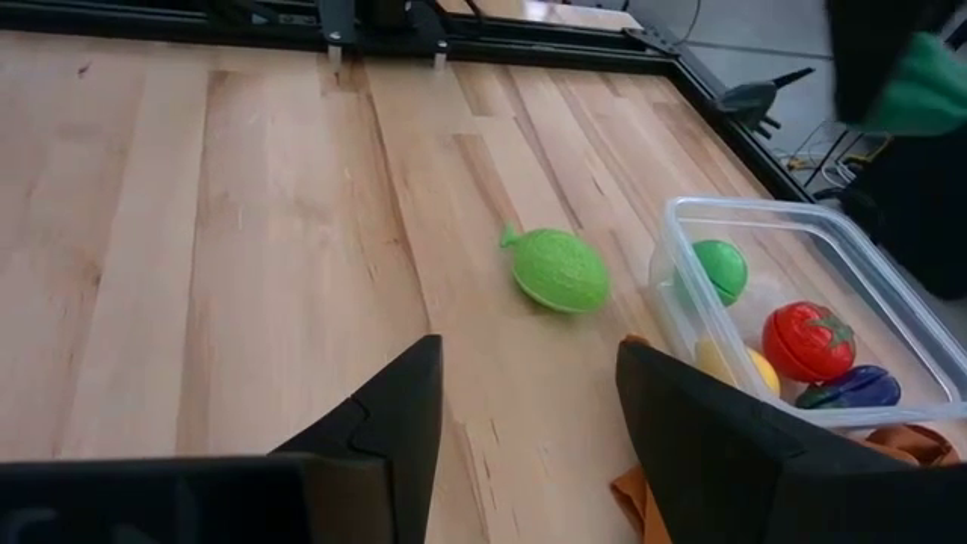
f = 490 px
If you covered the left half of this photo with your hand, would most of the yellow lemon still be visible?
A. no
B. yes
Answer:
B.
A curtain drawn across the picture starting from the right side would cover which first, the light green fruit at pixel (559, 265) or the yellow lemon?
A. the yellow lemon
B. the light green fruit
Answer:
A.
